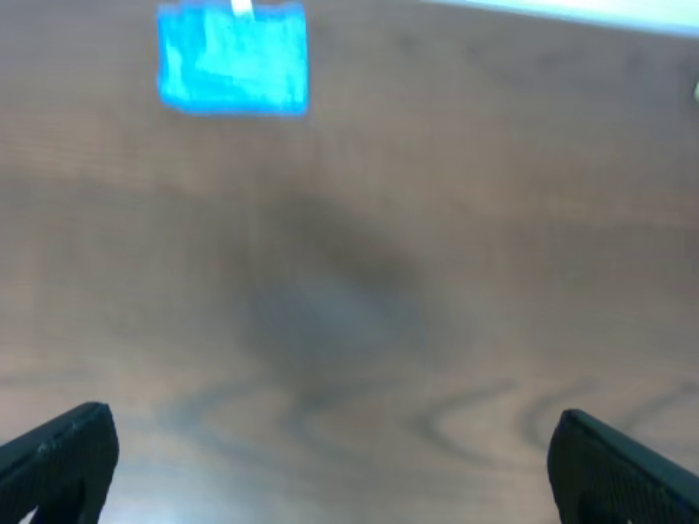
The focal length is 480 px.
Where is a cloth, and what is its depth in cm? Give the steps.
Pixel: (233, 56)
Edges: (160, 57), (305, 59)
Span in pixels = sqrt((305 - 160)**2 + (59 - 57)**2) = 145 px
Real span ~ 15.8 cm
Depth = focal length * real span / span in pixels = 480 * 15.8 / 145 = 52.3 cm
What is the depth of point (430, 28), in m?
0.626
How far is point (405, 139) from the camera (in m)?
0.537
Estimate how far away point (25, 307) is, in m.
0.397
